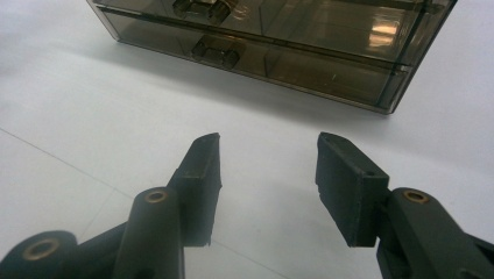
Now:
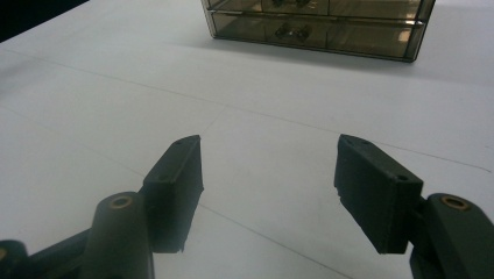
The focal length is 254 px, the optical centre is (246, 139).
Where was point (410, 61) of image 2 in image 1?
[385, 112]
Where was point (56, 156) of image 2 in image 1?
out of view
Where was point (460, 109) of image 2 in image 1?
hidden
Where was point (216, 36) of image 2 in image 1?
[120, 39]
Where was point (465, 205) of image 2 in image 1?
on the gripper
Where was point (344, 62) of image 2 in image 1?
[290, 103]
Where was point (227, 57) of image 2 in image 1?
[131, 81]
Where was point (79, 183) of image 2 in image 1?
out of view
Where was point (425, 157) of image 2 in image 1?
out of view
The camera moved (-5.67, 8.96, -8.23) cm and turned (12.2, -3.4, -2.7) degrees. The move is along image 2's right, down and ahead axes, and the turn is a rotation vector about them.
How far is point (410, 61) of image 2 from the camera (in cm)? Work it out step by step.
In image 1: (385, 112)
Lens distortion: small
With the camera's turn undone = (385, 112) rotated by (-12.2, 3.4, 2.7) degrees = (406, 174)
Disparity in y = 174 - 61 = 113 px
Pixels from centre = 174 - 139 = 35 px
Depth = (focal length × move down - pixels from centre × move ahead) / disparity = (254 × 8.96 - 35 × (-8.23)) / 113 = (2275.84 - (-288.05)) / 113 = 2563.89 / 113 = 22.7 cm
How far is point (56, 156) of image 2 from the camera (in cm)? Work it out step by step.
In image 1: out of view, so can't triangulate
Depth by eye ≈ 22.8 cm
